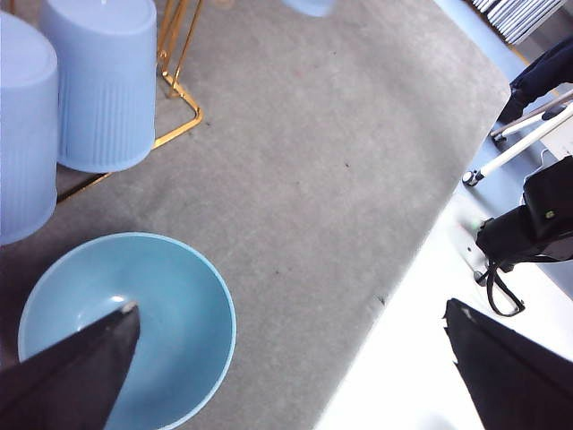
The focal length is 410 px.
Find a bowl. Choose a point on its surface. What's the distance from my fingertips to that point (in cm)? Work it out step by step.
Where the fingertips would meet: at (296, 313), depth ~ 12.3 cm
Bowl: at (183, 351), depth ~ 28.4 cm
Forward = object depth - fingertip depth = 28.4 - 12.3 = 16.1 cm
Right of the fingertips ~ -7.7 cm
Down from the fingertips ~ 6.5 cm
Straight-line distance = sqrt(forward**2 + right**2 + down**2) = sqrt(16.1**2 + (-7.7)**2 + 6.5**2) = 19.0 cm
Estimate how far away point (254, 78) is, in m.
0.471
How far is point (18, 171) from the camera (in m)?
0.211
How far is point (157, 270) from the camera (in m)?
0.288
